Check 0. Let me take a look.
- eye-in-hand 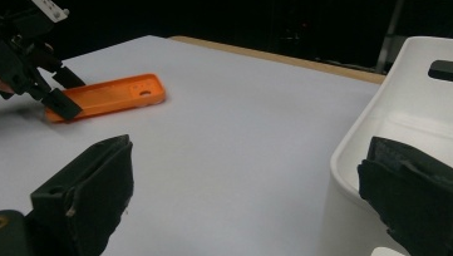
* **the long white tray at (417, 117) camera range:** 32.0 centimeters
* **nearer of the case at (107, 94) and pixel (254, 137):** Pixel (254, 137)
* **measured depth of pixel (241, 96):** 39.8 centimeters
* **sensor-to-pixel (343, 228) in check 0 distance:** 12.6 centimeters
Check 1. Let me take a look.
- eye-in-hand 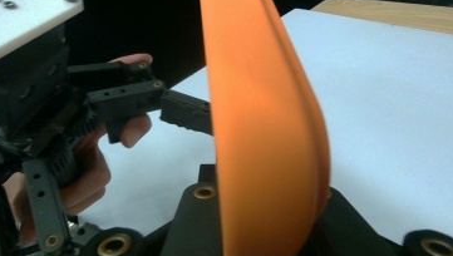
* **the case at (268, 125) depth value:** 4.7 centimeters
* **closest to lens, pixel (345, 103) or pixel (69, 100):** Pixel (69, 100)
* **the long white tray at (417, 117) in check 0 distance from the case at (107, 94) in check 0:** 40.4 centimeters
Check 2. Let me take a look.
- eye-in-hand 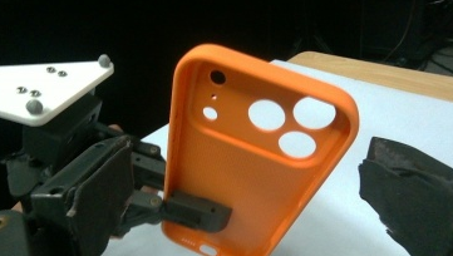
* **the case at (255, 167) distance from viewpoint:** 13.8 centimeters
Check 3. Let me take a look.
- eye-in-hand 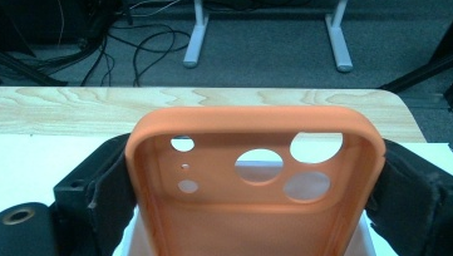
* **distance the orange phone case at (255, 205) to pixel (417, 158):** 4.9 centimeters
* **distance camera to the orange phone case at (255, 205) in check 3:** 9.2 centimeters
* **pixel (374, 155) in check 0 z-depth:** 8.8 centimeters
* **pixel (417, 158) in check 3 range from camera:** 7.6 centimeters
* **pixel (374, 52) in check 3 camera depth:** 142.1 centimeters
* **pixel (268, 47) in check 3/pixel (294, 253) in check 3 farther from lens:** Pixel (268, 47) in check 3
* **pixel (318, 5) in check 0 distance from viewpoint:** 179.6 centimeters
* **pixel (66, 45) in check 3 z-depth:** 140.4 centimeters
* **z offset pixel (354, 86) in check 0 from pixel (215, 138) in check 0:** 11.3 centimeters
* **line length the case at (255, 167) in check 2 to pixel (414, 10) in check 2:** 152.1 centimeters
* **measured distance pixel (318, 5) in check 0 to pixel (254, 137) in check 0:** 178.0 centimeters
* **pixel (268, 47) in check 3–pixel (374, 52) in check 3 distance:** 54.3 centimeters
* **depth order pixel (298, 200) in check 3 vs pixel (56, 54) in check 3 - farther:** Pixel (56, 54) in check 3
